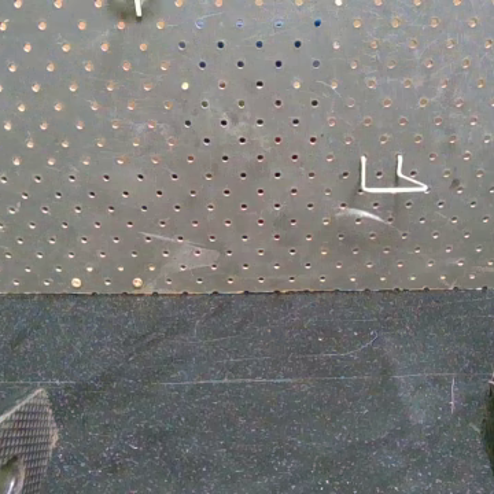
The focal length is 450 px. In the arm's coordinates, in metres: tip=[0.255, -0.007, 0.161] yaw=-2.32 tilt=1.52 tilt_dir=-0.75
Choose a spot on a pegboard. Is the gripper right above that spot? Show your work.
Pegboard: at (81, 148)
Spot straight below the gripper: below the image
Gap right in the image ≈ -0.147 m
Gap up in the image ≈ 0.246 m
Image right, in the arm's axes = (cos(yaw), sin(yaw)) = (cos(-2.32), sin(-2.32)) = (-0.681, -0.732)
Image up, in the arm's axes = (-sin(yaw), cos(yaw)) = (0.732, -0.681)
Move = gap right × image right + gap up × image up = -0.147 × (-0.681, -0.732) + 0.246 × (0.732, -0.681) = (0.280, -0.060) m
New position = tip + move = (0.255, -0.007) + (0.280, -0.060) = (0.535, -0.067) m
Length of the move = √(0.280² + (-0.060)²) = 0.286 m
Lined up (within 0.02 m)? 0.286 ≥ 0.02, so no
